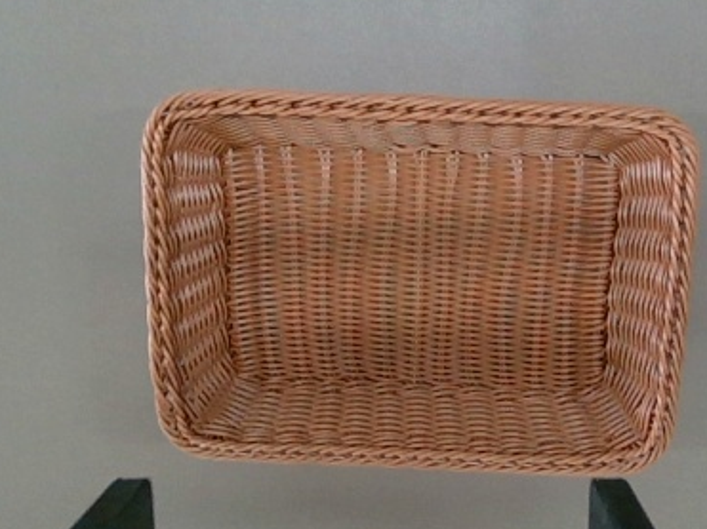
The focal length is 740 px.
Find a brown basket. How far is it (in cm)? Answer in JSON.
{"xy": [420, 282], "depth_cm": 52.8}
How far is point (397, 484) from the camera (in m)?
0.563
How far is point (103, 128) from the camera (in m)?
0.518
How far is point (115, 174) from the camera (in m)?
0.523
